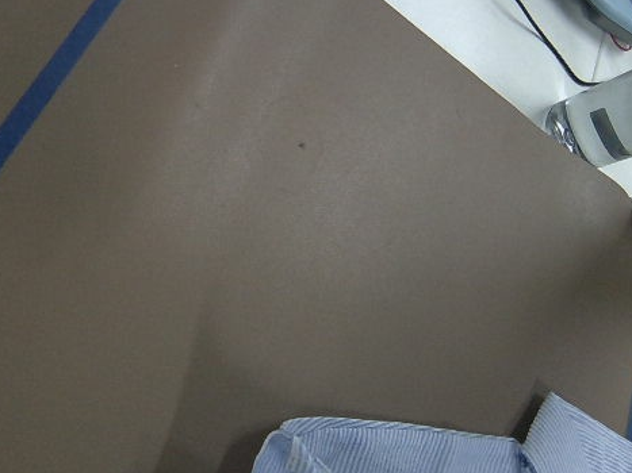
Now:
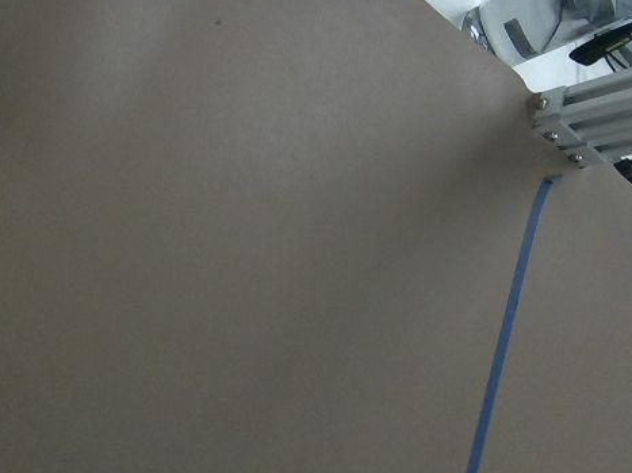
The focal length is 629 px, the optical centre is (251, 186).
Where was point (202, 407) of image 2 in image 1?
out of view
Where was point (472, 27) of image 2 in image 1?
[558, 123]
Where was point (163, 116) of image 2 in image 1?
[241, 253]
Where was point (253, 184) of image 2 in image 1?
[338, 325]
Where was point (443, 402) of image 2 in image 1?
out of view
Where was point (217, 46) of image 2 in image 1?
[299, 172]
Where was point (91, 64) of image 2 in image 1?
[167, 198]
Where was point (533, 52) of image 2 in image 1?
[626, 153]
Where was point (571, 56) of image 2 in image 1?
out of view
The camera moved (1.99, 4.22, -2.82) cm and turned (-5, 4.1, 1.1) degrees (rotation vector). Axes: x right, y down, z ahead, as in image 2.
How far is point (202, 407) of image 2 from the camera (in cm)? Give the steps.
In image 1: out of view, so can't triangulate
Estimated depth ~ 31.1 cm
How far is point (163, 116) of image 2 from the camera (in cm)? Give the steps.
In image 1: (241, 253)
Lens distortion: small
Corrected for the turn = (241, 253) rotated by (5, -4.1, -1.1) degrees = (197, 199)
Parallax in y = 199 - 116 = 83 px
Pixels from centre = 199 - 186 = 13 px
Depth = (focal length * move down - pixels from centre * move ahead) / parallax = (629 * 4.22 - 13 * (-2.82)) / 83 = (2654.38 - (-36.66)) / 83 = 2691.04 / 83 = 32.4 cm
